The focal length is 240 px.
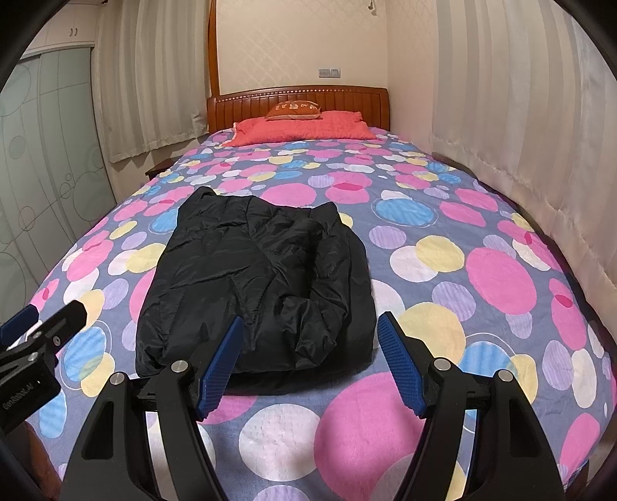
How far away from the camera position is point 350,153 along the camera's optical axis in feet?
3.183

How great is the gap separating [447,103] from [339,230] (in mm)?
901

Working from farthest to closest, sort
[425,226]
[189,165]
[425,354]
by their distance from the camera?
1. [189,165]
2. [425,226]
3. [425,354]

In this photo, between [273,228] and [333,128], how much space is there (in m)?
1.271

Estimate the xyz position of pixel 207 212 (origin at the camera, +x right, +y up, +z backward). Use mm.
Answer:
(-168, 75, -351)

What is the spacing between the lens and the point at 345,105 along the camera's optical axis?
61.34 inches

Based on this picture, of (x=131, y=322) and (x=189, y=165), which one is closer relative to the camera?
(x=131, y=322)

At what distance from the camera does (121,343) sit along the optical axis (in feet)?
0.840

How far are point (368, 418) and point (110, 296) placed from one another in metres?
0.471

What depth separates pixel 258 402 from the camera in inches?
8.50

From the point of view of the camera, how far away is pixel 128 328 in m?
0.278

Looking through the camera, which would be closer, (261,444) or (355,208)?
(261,444)

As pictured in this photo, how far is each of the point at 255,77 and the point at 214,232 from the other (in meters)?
1.850

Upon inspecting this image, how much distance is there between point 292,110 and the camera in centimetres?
129.8

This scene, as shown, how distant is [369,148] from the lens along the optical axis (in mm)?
1069

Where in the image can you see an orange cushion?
(294,110)

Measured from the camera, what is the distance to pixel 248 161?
949 millimetres

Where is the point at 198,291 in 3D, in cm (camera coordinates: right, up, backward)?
(-11.2, -3.3, -21.3)
